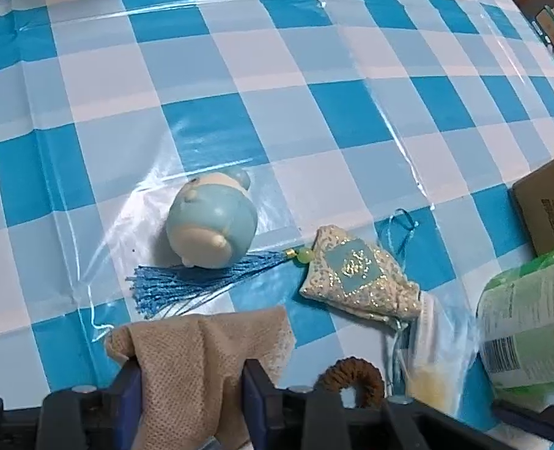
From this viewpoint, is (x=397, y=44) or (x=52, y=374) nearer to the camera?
(x=52, y=374)

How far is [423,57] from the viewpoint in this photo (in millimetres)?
403

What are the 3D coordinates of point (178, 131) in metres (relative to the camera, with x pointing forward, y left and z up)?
(0.279, 0.060, 0.059)

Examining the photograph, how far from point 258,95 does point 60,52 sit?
0.140m

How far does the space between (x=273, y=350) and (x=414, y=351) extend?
137 millimetres

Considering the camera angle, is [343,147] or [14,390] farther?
[343,147]

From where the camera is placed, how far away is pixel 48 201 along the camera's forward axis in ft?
0.763

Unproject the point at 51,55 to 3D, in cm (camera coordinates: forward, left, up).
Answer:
(26.7, 14.7, 11.8)

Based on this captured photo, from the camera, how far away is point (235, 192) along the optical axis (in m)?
0.228

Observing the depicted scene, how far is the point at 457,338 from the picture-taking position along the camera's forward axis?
26.0 cm

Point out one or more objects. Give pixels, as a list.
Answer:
- grey-brown mesh cloth (194, 370)

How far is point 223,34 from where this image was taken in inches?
12.71

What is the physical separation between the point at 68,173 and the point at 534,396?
14.55 inches

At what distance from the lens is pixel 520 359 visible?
270 millimetres

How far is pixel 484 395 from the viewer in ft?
0.969

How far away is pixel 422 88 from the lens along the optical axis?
38.3 centimetres

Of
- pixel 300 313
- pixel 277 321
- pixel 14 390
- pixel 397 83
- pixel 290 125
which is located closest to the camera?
pixel 277 321

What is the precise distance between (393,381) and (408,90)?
0.787 ft
